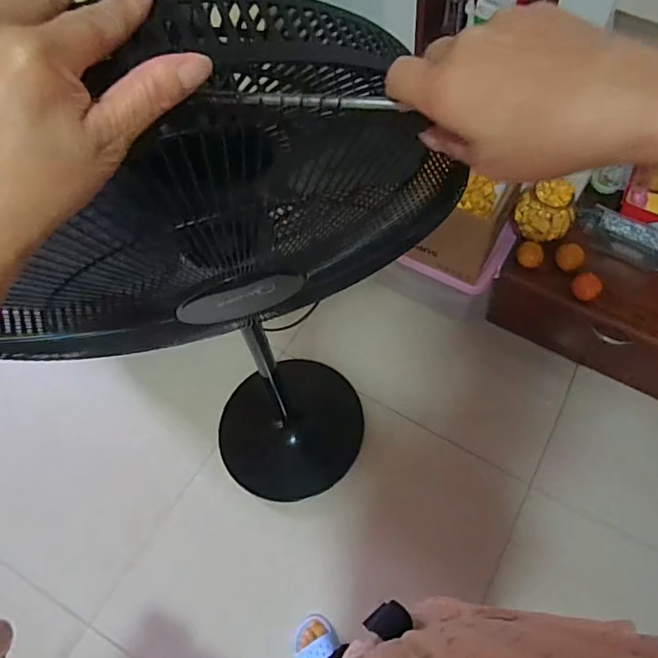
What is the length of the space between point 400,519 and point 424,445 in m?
0.202

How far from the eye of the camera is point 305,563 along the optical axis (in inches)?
51.25

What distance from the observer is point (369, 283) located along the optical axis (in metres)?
1.478

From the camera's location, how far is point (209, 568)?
129.5 centimetres

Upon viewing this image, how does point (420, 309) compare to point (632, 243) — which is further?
point (420, 309)

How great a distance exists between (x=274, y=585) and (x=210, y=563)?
0.169m

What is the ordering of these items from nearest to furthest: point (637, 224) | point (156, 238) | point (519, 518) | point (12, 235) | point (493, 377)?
point (12, 235) → point (156, 238) → point (637, 224) → point (519, 518) → point (493, 377)

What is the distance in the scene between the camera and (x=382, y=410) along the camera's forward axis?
1.372 meters

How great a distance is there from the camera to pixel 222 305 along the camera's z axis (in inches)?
17.23

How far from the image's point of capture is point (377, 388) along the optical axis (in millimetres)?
1495

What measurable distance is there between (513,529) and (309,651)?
578 millimetres

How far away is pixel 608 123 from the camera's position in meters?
0.167

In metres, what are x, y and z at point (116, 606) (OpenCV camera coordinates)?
(-0.483, 0.653, 1.250)

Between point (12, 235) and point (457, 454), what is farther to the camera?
point (457, 454)

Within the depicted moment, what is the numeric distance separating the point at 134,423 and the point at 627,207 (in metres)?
1.360

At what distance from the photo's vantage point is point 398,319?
4.924 feet

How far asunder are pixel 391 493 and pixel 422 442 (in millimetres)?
158

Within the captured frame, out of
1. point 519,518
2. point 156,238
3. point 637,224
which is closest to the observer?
point 156,238

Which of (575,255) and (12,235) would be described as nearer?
(12,235)

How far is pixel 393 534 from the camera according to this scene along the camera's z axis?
1.303 meters

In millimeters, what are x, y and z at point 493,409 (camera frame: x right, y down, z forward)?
(505, 245, 1442)

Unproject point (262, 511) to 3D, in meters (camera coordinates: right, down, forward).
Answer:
(-0.162, 0.479, 1.341)

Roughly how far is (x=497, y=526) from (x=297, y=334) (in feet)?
2.538
